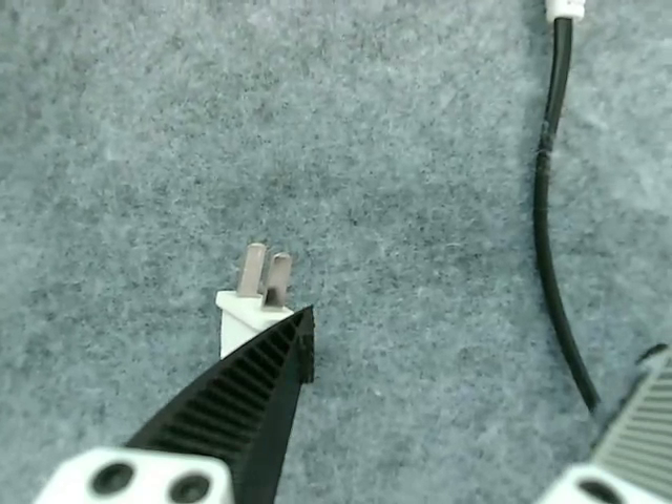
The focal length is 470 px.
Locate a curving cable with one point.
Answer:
(546, 232)

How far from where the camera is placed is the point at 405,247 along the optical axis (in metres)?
0.13

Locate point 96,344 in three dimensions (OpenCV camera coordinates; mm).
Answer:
(-70, 27, 140)

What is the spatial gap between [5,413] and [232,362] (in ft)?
0.30

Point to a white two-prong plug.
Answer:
(247, 311)

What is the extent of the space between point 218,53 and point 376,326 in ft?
0.30

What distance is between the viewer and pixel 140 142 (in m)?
0.14

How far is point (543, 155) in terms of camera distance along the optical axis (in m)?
0.13

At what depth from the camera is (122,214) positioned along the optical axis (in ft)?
0.46

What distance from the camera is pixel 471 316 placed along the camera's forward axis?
13.1cm

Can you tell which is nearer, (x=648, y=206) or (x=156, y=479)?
(x=156, y=479)

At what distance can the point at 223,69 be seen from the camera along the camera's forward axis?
0.14 metres

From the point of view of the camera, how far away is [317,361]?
0.13 meters

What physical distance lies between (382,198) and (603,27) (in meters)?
0.08

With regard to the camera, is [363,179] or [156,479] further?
[363,179]

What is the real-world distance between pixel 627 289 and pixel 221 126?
0.12m

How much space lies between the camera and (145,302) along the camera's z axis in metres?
0.14

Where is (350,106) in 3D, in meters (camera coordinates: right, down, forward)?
(0.004, -0.041, 0.135)
